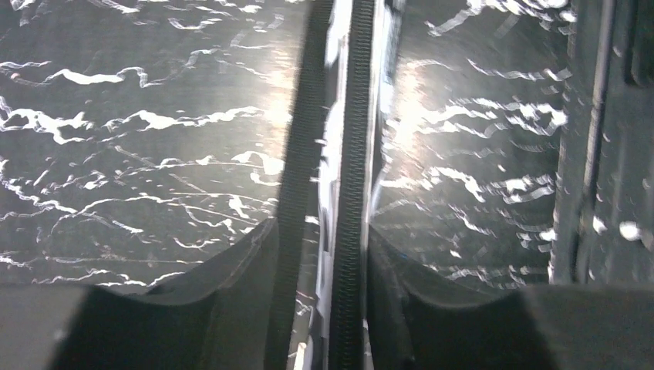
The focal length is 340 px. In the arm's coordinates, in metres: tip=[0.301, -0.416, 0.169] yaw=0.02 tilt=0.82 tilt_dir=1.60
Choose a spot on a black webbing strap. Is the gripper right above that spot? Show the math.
Black webbing strap: pixel (309, 112)
Where the gripper would land: (320, 198)
Error right in the image ≈ -0.009 m
Error up in the image ≈ 0.075 m
Image right, in the arm's axes = (cos(yaw), sin(yaw)) = (cos(0.02), sin(0.02)) = (1.000, 0.020)
Image up, in the arm's axes = (-sin(yaw), cos(yaw)) = (-0.020, 1.000)
Move = error right · image right + error up · image up = -0.009 · (1.000, 0.020) + 0.075 · (-0.020, 1.000) = (-0.010, 0.075) m
Target = tip + move = (0.301, -0.416) + (-0.010, 0.075) = (0.291, -0.341) m
Length of the move = √((-0.010)² + 0.075²) = 0.076 m
Lined up (within 0.02 m)? 0.076 ≥ 0.02, so no
